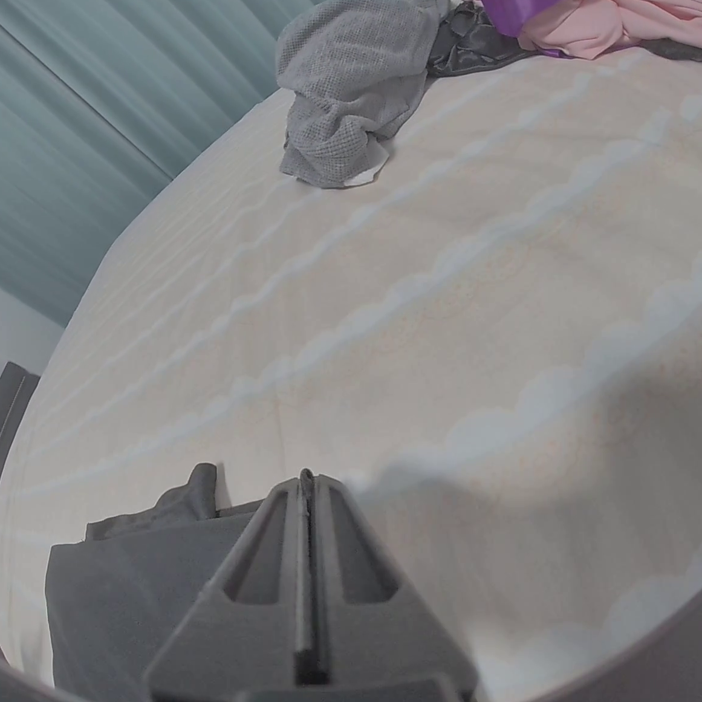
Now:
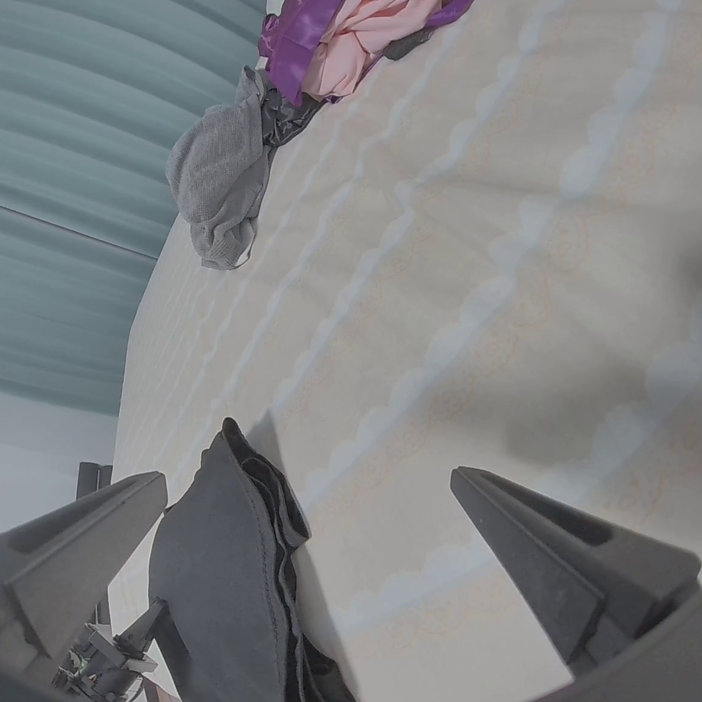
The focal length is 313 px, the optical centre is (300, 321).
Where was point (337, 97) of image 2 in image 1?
[566, 54]
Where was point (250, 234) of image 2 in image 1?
[381, 154]
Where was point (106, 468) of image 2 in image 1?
[32, 379]
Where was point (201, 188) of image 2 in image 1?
[338, 62]
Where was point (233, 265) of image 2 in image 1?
[341, 183]
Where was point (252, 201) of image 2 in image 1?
[392, 117]
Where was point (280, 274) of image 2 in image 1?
[475, 213]
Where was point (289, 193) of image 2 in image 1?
[479, 121]
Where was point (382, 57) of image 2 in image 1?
[641, 47]
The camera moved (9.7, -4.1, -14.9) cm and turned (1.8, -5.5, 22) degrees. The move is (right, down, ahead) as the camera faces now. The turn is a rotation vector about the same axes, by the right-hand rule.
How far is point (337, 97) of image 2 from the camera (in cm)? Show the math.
Same point in image 1: (566, 54)
Lens distortion: too large to triangulate
Depth by eye ~ 30.0 cm
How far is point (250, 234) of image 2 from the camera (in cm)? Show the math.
Same point in image 1: (381, 154)
Lens distortion: too large to triangulate
Depth by eye ~ 37.9 cm
